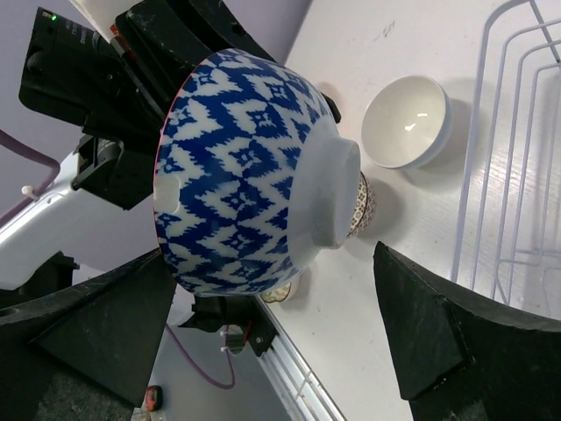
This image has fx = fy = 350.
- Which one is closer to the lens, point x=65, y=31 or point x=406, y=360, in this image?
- Point x=406, y=360.
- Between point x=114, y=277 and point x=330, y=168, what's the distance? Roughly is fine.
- Approx. 0.08 m.
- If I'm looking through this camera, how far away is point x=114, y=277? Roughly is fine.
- Approx. 0.10 m.
